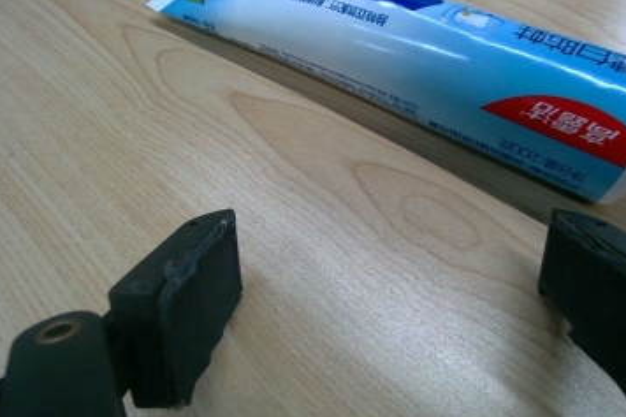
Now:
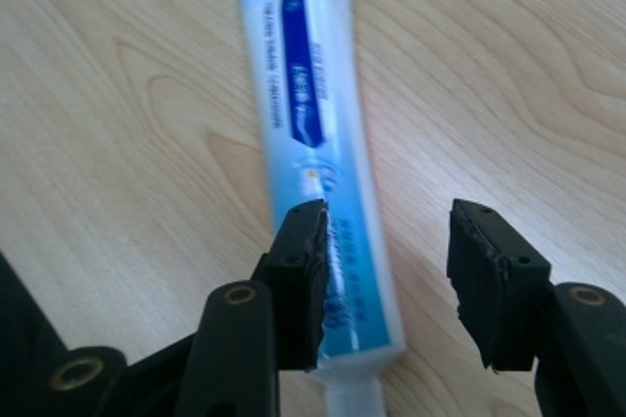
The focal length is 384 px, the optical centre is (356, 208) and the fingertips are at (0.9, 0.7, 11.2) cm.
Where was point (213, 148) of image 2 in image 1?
[237, 106]
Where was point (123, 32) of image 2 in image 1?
[131, 17]
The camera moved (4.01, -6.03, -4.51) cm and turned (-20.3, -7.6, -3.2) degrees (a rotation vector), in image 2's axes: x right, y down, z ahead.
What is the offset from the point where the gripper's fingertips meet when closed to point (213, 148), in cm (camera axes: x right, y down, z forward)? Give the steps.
Same point in image 1: (237, 106)
Lens distortion: small
Corrected for the turn = (237, 106) rotated by (20.3, 7.6, 3.2) degrees = (286, -62)
Shift in y = -62 − 148 = -210 px
Pixels from centre = -62 − 208 = -270 px
Depth = (focal length × move down − pixels from centre × move ahead) ÷ shift = (384 × (-6.03) − (-270) × (-4.51)) ÷ (-210) = (-2315.52 − 1217.7) ÷ (-210) = -3533.22 ÷ (-210) = 16.8 cm
Right of the camera = (x − centre x) × depth ÷ focal length = (213 − 356) × 16.8 ÷ 384 = -6.3 cm
Down from the camera = (y − centre y) × depth ÷ focal length = (148 − 208) × 16.8 ÷ 384 = -2.6 cm
Offset = (right, down, depth) − fingertips = (-6.3, -2.6, 16.8) − (0.9, 0.7, 11.2) = (-7.2, -3.3, 5.6) cm
Would closing now pinch that exact spot? no
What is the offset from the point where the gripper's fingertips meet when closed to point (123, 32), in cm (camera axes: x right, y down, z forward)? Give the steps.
Same point in image 1: (131, 17)
Lens distortion: small
Corrected for the turn = (131, 17) rotated by (20.3, 7.6, 3.2) degrees = (158, -189)
Shift in y = -189 − 32 = -221 px
Pixels from centre = -189 − 208 = -397 px
Depth = (focal length × move down − pixels from centre × move ahead) ÷ shift = (384 × (-6.03) − (-397) × (-4.51)) ÷ (-221) = (-2315.52 − 1790.47) ÷ (-221) = -4105.99 ÷ (-221) = 18.6 cm
Right of the camera = (x − centre x) × depth ÷ focal length = (123 − 356) × 18.6 ÷ 384 = -11.3 cm
Down from the camera = (y − centre y) × depth ÷ focal length = (32 − 208) × 18.6 ÷ 384 = -8.5 cm
Offset = (right, down, depth) − fingertips = (-11.3, -8.5, 18.6) − (0.9, 0.7, 11.2) = (-12.2, -9.2, 7.4) cm
Would closing now pinch that exact spot? no
